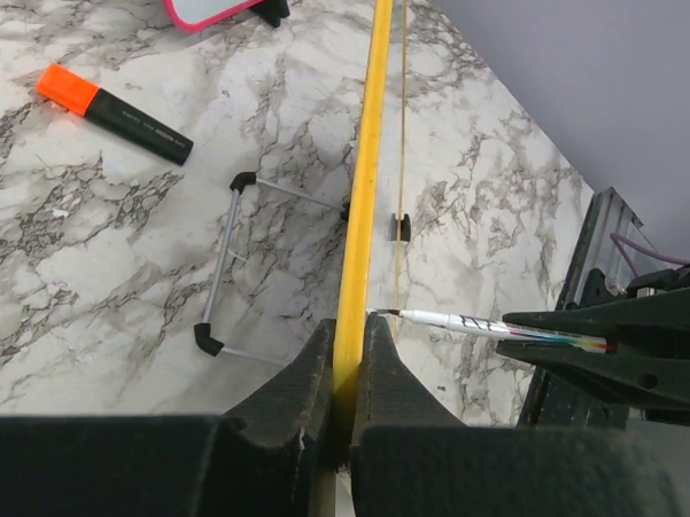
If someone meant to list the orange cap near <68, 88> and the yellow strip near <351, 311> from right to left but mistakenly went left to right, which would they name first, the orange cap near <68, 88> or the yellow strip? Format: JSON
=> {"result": "the orange cap"}
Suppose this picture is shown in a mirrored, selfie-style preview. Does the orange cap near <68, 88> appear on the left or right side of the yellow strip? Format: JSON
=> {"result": "right"}
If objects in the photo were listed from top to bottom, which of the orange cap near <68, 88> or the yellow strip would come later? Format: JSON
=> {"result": "the yellow strip"}
